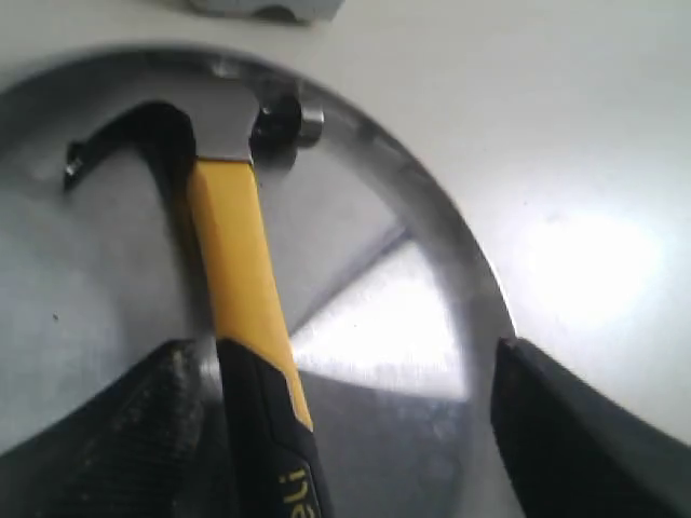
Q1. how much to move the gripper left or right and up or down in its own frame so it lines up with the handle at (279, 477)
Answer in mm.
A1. left by 21 mm, then down by 56 mm

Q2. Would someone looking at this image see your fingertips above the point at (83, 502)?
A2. yes

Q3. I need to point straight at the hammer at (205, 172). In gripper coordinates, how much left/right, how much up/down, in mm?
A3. left by 54 mm, then up by 23 mm

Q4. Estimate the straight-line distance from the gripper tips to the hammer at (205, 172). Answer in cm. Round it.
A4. 11 cm

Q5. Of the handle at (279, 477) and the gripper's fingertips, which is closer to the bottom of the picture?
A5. the handle at (279, 477)

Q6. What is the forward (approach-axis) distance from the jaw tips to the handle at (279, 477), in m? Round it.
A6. 0.03 m

